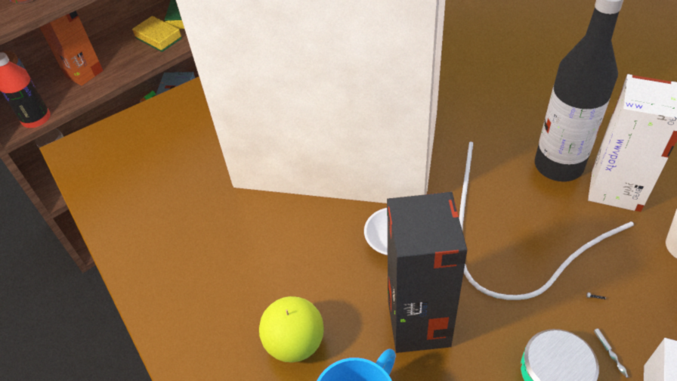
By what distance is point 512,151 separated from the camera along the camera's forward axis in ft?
3.258

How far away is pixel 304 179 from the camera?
3.068ft

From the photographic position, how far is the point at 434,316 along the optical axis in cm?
71.8

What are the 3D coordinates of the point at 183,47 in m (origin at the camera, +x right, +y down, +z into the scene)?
(-0.397, -0.368, 1.585)

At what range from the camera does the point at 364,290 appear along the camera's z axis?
0.847 meters

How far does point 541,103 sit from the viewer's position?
105.9 cm

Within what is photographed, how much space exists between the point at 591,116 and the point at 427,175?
237 millimetres

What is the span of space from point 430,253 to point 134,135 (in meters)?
0.659

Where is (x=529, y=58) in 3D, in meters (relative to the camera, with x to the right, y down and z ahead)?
(0.352, -0.243, 1.138)

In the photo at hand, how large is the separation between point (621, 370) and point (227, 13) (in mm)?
637

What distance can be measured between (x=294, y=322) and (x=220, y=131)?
30.6cm

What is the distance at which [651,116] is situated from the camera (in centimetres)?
77.2

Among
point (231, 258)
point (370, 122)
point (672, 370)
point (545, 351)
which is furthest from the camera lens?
point (231, 258)

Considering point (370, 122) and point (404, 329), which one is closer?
point (404, 329)

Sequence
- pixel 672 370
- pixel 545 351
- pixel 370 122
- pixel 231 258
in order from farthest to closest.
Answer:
pixel 231 258 → pixel 370 122 → pixel 545 351 → pixel 672 370

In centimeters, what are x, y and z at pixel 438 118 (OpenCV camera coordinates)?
(17.1, -12.3, 105.3)

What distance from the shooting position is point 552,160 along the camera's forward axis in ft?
3.028

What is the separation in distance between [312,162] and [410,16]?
29.1 centimetres

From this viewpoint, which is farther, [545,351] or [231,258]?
[231,258]

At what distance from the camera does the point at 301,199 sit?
3.142 ft

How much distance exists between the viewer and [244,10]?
71.6cm

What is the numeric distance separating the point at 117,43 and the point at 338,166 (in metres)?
0.985

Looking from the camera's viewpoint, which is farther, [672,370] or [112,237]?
[112,237]
